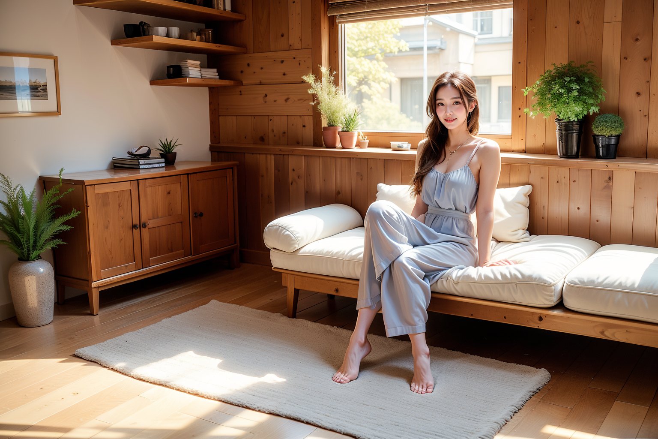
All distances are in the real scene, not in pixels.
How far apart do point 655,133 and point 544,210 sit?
668mm

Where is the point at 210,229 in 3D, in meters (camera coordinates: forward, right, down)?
(4.34, -0.83, 0.07)

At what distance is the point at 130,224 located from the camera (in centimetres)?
372

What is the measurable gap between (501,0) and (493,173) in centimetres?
126

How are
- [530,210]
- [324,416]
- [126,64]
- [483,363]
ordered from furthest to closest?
1. [126,64]
2. [530,210]
3. [483,363]
4. [324,416]

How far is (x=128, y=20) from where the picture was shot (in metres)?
4.17

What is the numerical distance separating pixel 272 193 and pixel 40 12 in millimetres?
1897

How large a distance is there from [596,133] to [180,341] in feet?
7.81

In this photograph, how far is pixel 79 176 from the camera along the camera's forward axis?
11.8ft

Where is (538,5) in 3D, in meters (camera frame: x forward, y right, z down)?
(3.39, 1.15, -1.18)

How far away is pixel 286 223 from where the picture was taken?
339 centimetres

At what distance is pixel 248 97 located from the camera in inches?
184

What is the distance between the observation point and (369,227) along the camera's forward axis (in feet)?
9.09

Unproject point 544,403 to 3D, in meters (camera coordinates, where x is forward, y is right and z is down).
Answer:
(2.44, 0.85, 0.73)

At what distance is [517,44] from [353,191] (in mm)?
1379

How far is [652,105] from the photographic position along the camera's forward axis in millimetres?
3105

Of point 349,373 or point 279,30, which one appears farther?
point 279,30

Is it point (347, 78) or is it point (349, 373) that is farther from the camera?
point (347, 78)

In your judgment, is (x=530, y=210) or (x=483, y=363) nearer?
(x=483, y=363)

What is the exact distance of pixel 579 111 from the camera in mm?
3094

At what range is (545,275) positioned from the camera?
259 centimetres

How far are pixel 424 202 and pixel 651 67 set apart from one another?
4.34 ft

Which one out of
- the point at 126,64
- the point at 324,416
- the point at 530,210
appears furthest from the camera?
the point at 126,64
